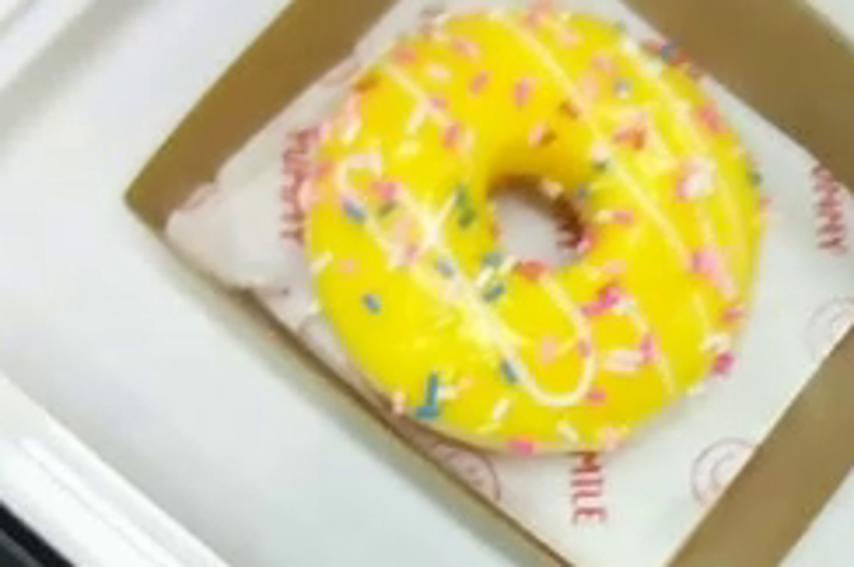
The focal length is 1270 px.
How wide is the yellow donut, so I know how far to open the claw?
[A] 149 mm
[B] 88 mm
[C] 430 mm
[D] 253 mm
B
